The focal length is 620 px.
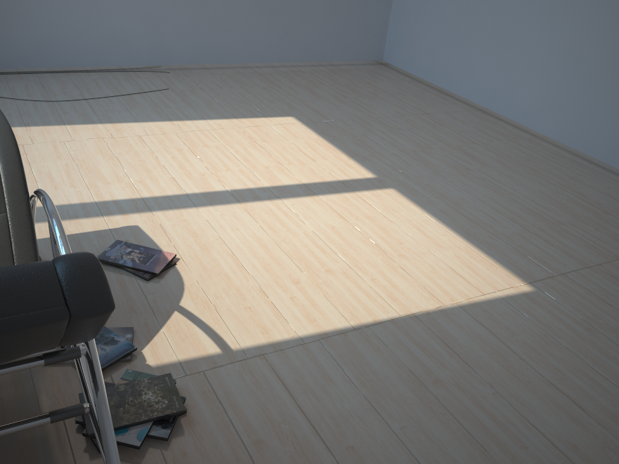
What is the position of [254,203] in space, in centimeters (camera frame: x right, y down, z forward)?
(-32, -16, 359)

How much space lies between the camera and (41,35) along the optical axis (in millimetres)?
5154

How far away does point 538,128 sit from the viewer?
5270mm

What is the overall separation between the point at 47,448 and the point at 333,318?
4.03ft

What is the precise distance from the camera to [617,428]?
2.32m

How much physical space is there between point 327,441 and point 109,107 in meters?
3.47

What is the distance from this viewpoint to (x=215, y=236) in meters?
3.21

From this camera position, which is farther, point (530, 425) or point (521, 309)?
point (521, 309)

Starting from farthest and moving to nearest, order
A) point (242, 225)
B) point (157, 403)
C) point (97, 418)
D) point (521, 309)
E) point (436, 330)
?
point (242, 225) → point (521, 309) → point (436, 330) → point (157, 403) → point (97, 418)

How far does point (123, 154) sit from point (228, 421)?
2371 mm

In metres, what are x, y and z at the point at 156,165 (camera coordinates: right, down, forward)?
(-0.96, -0.42, 3.90)

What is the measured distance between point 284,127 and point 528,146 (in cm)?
199

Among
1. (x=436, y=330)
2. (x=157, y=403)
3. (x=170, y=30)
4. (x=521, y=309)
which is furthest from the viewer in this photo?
(x=170, y=30)

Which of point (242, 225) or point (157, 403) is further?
point (242, 225)

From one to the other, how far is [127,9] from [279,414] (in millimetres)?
4367

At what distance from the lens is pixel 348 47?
6.67 meters

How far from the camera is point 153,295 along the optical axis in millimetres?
2710

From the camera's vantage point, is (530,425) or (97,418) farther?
(530,425)

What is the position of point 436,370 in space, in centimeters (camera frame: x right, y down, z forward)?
(51, 55, 249)

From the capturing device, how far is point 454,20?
5.92 meters

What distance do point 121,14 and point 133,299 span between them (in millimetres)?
3596

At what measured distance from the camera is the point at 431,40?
6.24m

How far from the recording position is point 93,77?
534 centimetres
